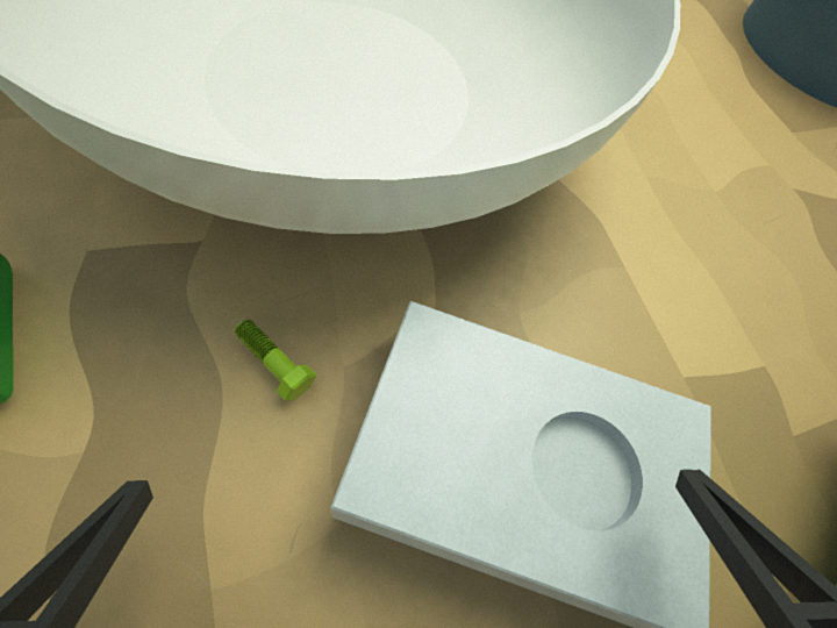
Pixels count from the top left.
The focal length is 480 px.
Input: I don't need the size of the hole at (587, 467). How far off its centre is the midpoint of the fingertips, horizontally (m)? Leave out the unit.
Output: 0.04
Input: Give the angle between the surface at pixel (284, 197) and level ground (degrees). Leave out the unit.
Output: 87
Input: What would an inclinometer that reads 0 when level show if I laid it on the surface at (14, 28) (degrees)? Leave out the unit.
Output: 53
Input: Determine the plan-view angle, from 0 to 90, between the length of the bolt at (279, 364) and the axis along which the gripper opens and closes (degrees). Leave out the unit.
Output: 44
